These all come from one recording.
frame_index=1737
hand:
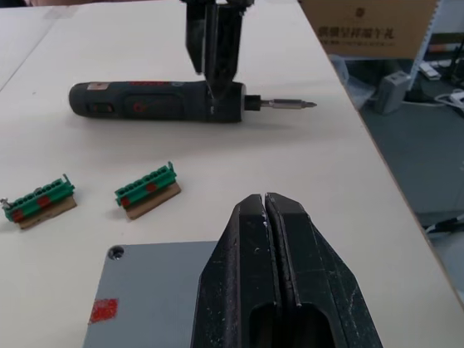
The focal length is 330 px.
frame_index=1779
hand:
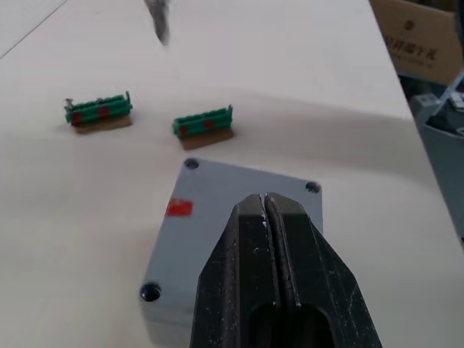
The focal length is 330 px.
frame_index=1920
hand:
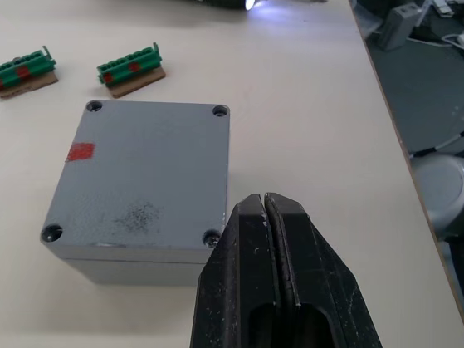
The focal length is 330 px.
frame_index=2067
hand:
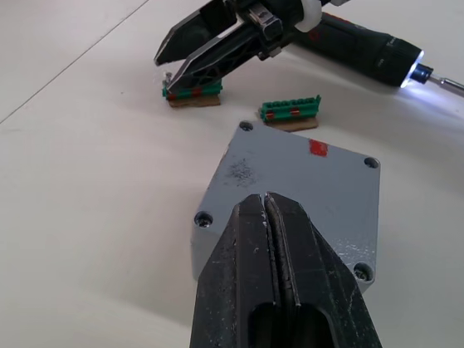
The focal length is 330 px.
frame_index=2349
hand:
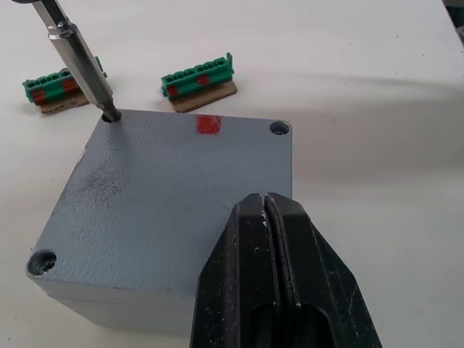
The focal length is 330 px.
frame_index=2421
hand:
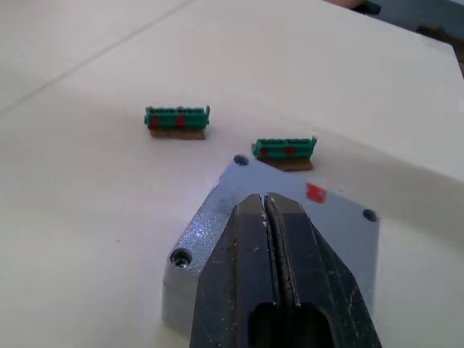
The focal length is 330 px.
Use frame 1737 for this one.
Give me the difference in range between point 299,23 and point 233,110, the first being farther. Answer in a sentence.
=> From the camera, point 299,23 is more distant than point 233,110 by 7.0 in.
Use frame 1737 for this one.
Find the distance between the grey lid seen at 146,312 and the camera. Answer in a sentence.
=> The camera depth at the grey lid seen at 146,312 is 5.5 in.
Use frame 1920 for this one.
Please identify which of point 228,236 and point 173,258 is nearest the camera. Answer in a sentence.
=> Weighing point 228,236 against point 173,258 for camera distance, the nearer is point 228,236.
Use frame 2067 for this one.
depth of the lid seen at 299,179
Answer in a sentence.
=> The picture puts the lid seen at 299,179 at a depth of 6.1 in.
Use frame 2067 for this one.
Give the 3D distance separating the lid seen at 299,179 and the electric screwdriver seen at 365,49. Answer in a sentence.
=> From the lid seen at 299,179 to the electric screwdriver seen at 365,49 it is 7.5 in.
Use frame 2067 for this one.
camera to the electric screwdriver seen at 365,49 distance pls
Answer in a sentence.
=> From where the picture was taken, the electric screwdriver seen at 365,49 is about 11.2 in away.
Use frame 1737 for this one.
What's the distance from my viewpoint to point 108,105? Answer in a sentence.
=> Point 108,105 is at a depth of 12.3 in.
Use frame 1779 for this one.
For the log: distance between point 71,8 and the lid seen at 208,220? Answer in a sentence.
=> Taking depth into account, point 71,8 and the lid seen at 208,220 are 14.3 in apart.
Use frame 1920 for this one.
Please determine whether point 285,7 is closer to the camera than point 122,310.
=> no
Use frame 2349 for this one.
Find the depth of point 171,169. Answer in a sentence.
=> The z-distance from the camera to point 171,169 is 4.4 in.
